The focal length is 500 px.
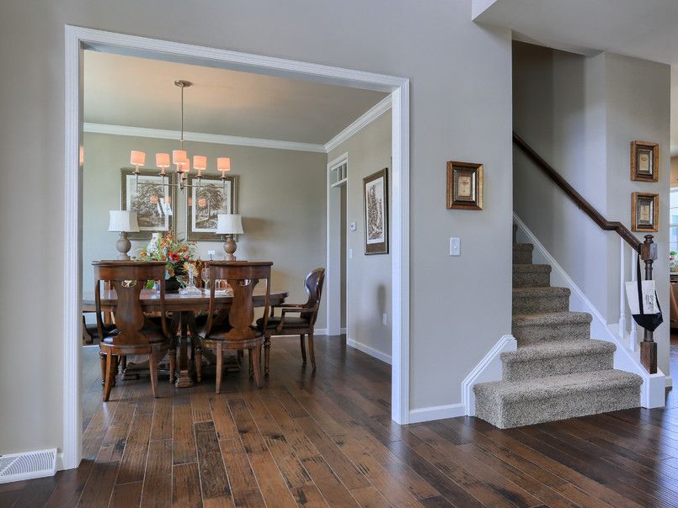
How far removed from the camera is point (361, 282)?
5.67 meters

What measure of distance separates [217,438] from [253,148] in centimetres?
442

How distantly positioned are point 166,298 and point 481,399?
241 centimetres

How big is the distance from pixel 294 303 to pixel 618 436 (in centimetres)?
444

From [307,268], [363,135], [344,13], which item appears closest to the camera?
[344,13]

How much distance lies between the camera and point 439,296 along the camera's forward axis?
10.4ft

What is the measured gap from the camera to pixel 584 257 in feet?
12.7

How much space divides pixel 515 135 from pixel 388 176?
4.07 feet

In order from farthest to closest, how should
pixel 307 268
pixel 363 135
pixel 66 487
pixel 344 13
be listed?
1. pixel 307 268
2. pixel 363 135
3. pixel 344 13
4. pixel 66 487

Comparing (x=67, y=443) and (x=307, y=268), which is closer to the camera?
(x=67, y=443)

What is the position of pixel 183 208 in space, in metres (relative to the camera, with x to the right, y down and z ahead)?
(-1.89, -0.56, 6.25)

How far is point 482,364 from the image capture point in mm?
3237

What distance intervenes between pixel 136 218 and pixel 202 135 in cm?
128

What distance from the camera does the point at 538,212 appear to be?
14.6ft

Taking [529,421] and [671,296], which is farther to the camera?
[671,296]

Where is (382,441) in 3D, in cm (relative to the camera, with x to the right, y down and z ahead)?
(24, 104, 276)

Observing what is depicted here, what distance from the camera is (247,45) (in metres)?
2.78

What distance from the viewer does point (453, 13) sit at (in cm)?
321

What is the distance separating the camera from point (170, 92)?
478 centimetres

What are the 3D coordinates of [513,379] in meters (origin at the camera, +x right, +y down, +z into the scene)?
(1.16, 0.84, 3.28)

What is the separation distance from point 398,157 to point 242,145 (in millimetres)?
3848

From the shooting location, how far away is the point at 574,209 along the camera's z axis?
3957mm

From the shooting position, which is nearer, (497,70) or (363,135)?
(497,70)
